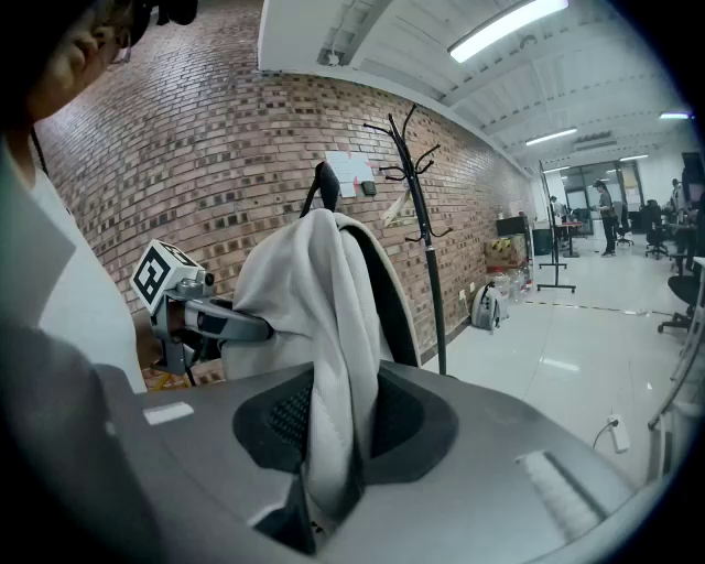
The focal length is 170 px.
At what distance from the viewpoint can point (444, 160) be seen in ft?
4.421

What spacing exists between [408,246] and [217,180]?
48.25 inches

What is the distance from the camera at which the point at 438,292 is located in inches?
32.72

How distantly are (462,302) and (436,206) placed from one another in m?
0.976

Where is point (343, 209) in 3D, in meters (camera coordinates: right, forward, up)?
(-0.054, 0.925, 0.405)

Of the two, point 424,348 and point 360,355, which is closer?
point 360,355

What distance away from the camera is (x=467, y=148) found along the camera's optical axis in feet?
5.248

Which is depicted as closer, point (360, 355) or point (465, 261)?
point (360, 355)

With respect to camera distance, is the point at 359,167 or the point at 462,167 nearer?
the point at 359,167

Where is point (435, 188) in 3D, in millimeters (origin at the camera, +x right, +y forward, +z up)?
(737, 1278, 801)

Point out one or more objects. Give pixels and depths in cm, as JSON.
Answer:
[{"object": "fabric", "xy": [332, 376], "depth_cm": 9.1}]

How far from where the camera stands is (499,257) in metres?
1.576

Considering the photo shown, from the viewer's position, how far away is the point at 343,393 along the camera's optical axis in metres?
0.089

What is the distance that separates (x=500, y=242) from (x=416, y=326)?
1.456m

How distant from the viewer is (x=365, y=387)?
0.088 meters

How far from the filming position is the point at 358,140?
942 mm

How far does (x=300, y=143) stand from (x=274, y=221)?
507mm

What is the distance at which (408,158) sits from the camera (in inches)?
27.41
